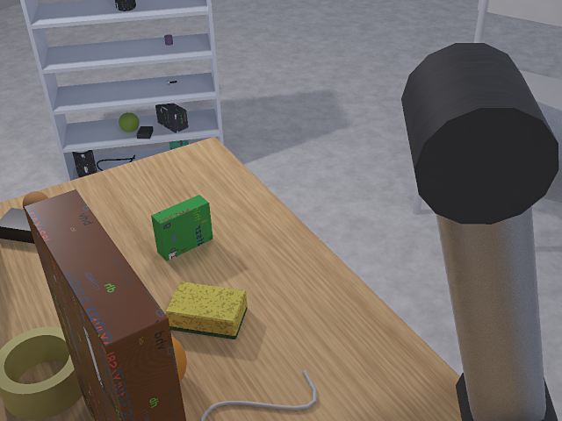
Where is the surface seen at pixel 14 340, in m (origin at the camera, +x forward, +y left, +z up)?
(0.828, 0.328, -0.161)

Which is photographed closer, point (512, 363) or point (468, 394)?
point (512, 363)

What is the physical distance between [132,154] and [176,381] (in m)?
2.40

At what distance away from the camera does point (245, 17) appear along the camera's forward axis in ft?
13.58

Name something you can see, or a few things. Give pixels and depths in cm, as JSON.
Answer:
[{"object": "sponge", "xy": [207, 310], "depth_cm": 88.2}, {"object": "box", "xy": [182, 227], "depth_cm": 100.1}]

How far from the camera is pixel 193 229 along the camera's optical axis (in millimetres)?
1018

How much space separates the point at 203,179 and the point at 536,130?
83.6cm

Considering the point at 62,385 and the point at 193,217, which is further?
the point at 193,217

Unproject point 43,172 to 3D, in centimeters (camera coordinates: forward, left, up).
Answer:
(279.2, 98.6, 15.8)

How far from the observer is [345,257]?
2314 mm

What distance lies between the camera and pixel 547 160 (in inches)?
16.51

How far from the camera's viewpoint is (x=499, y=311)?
0.52 metres

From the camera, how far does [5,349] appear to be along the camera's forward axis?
817mm

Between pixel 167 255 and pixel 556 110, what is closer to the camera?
pixel 556 110

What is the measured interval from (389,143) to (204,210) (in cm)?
200.7

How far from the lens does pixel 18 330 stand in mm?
908

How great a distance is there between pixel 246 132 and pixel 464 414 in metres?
2.45

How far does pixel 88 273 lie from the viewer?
0.55 meters
